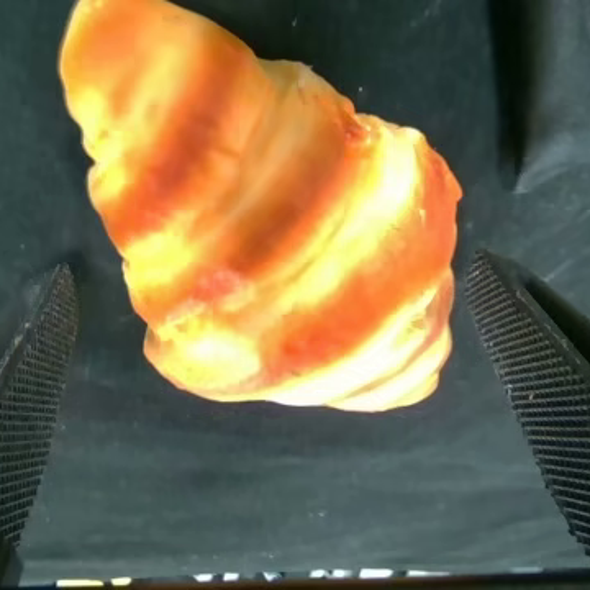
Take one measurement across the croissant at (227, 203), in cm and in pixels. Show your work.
True span ≈ 8.0 cm
Edges: (89, 193), (457, 220)
Apparent span = √((457 - 89)² + (220 - 193)²) = 369 px
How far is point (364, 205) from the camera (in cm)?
10.2
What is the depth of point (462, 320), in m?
0.190
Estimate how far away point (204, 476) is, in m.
0.235
